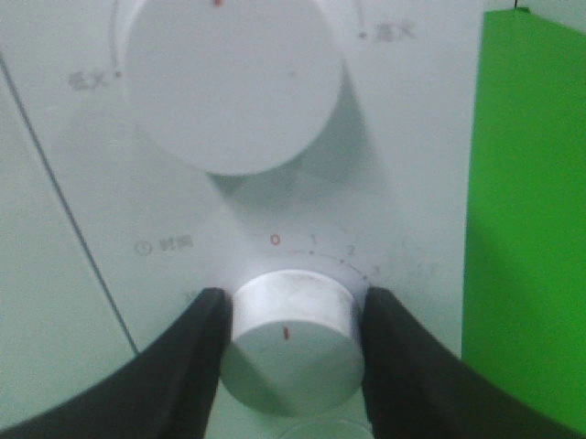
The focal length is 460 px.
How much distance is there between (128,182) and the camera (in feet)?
0.333

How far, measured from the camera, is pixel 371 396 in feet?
0.348

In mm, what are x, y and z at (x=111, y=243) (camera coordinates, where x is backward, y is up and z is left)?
(-109, -10, 43)

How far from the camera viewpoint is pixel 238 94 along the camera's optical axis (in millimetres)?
77

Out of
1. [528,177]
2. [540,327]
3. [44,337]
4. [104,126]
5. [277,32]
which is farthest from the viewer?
[528,177]

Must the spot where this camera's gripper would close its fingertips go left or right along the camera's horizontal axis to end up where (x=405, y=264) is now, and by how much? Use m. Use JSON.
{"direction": "right", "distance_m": 0.028}

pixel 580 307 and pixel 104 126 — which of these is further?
pixel 580 307

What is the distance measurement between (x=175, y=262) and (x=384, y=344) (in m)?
0.053

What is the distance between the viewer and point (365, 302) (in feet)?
0.380

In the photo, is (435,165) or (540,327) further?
(540,327)

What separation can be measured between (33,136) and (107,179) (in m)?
0.017

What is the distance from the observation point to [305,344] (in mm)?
106

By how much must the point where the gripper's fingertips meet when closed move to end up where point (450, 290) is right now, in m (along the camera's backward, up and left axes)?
(-0.002, 0.008, -0.041)

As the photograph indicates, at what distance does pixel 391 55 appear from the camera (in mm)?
90

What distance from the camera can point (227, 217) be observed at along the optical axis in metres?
0.107

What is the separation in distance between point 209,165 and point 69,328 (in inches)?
2.81

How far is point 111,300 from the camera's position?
0.387 feet

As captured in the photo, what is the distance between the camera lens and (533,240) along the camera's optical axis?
298 mm

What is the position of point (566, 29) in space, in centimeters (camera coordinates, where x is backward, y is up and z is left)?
(-68.7, 25.7, -40.6)

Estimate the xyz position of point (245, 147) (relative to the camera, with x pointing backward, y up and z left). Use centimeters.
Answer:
(-8.2, 1.0, 0.8)

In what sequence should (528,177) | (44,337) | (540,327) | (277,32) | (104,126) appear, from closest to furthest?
(277,32)
(104,126)
(44,337)
(540,327)
(528,177)

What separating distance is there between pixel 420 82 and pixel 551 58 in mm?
605

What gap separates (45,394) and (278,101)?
11.6cm

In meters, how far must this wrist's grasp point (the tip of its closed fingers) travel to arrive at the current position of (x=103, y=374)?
0.058

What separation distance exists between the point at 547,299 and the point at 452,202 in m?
0.185

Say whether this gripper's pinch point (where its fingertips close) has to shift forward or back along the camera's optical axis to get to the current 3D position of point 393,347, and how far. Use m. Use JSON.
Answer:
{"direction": "back", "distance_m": 0.029}

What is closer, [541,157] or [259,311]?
[259,311]
